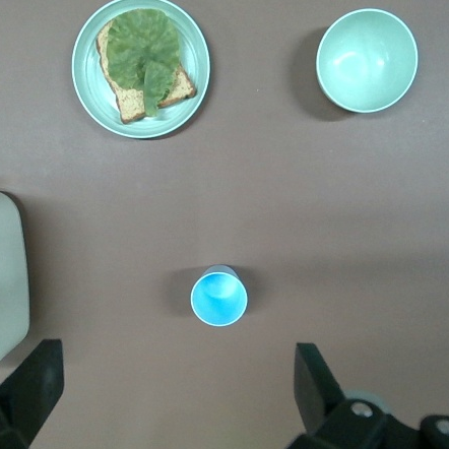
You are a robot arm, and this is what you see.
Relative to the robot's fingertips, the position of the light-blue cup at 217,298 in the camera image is higher.
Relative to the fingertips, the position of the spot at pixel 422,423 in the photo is lower.
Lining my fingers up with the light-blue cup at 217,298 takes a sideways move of 1.2 inches right.
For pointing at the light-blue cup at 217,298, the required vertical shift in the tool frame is down.
